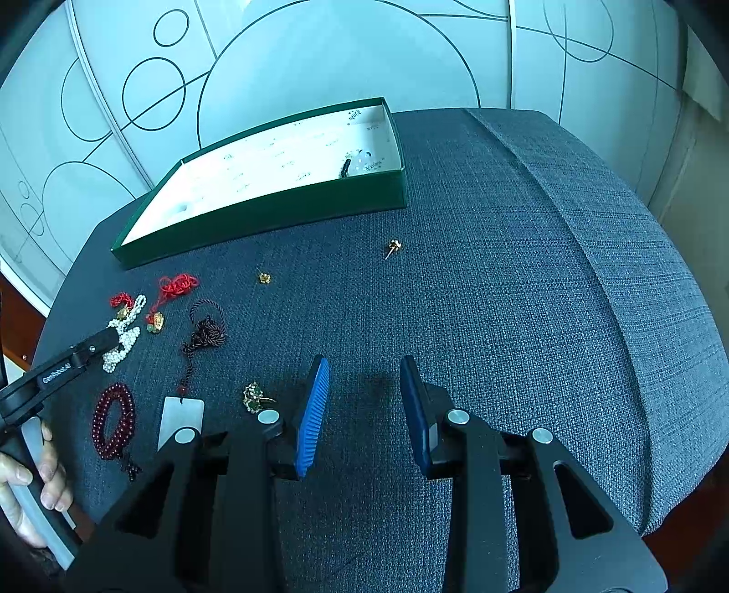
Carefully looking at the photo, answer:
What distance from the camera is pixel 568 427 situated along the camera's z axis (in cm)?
10.0

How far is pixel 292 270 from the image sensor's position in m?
0.191

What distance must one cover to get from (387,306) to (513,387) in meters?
0.082

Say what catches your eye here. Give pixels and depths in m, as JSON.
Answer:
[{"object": "brooch", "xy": [255, 397], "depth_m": 0.135}, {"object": "tasselled pendant", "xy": [205, 333], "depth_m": 0.159}]

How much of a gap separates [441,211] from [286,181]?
16.3 cm

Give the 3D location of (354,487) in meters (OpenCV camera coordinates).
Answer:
(-0.005, 0.087, 0.106)

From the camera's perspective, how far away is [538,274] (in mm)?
153

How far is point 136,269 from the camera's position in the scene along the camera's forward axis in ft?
0.813

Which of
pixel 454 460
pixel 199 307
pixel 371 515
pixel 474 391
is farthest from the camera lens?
pixel 199 307

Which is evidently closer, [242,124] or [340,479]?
[340,479]

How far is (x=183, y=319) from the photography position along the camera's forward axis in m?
0.185

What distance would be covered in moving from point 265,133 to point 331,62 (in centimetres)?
15.2

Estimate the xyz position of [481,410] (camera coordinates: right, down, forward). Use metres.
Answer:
(0.055, 0.054, 0.117)

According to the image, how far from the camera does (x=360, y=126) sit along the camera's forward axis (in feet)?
1.060

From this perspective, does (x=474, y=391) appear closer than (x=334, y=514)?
No

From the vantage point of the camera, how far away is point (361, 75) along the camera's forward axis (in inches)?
13.05

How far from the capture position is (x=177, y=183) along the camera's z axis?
34.0cm

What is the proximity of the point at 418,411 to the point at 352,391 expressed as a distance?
59mm
